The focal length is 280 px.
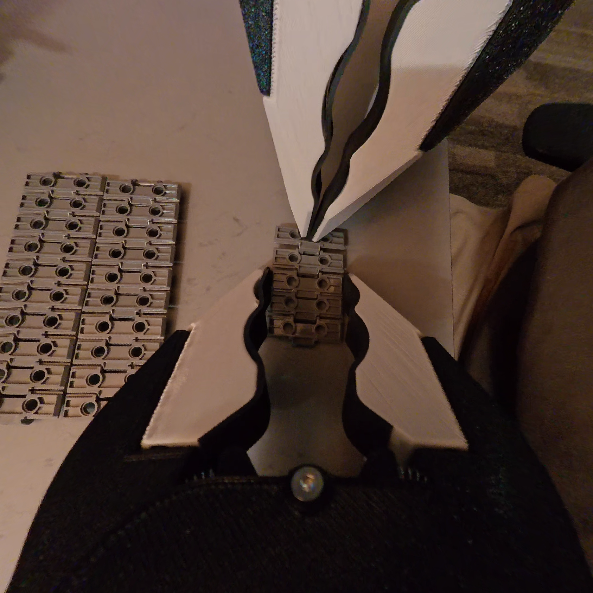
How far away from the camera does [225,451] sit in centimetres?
6.1

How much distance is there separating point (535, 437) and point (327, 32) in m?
0.201

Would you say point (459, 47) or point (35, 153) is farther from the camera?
point (35, 153)

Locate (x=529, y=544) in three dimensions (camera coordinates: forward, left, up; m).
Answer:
(0.044, -0.039, -0.042)

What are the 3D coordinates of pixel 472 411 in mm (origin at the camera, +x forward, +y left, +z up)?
(66, -44, -28)

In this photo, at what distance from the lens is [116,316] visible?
140 millimetres

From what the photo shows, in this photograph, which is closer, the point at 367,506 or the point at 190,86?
the point at 367,506

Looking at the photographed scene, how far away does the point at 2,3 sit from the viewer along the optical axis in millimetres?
193

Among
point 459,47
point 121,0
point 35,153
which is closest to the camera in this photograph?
point 459,47

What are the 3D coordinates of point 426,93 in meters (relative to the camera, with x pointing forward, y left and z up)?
(0.089, -0.042, 0.064)

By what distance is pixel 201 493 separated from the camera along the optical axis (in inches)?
1.98

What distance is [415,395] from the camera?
0.233 ft

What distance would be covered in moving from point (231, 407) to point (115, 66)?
0.225 metres

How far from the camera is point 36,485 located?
12.6 cm

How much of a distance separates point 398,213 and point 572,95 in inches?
67.56

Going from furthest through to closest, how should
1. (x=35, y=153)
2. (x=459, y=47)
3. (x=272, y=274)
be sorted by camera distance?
(x=35, y=153), (x=272, y=274), (x=459, y=47)

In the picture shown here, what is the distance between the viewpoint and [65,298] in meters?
0.141

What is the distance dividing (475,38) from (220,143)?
5.38 inches

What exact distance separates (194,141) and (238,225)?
60 millimetres

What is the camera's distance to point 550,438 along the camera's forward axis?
5.31 inches

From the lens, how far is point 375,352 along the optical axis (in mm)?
85

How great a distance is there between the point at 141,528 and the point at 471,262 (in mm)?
314

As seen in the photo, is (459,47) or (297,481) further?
(459,47)
